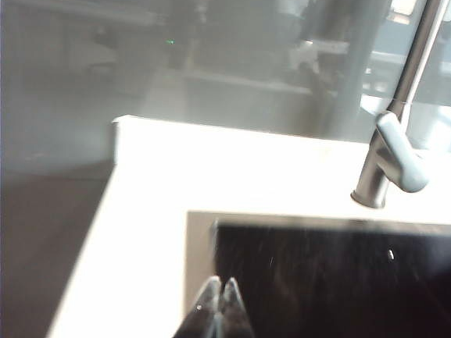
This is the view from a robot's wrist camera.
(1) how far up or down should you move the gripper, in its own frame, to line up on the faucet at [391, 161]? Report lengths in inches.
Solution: Move 4.9 inches down.
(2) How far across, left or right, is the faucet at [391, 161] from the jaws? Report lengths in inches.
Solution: Approximately 6.3 inches to the right.
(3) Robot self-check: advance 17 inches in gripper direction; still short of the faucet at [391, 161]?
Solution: No
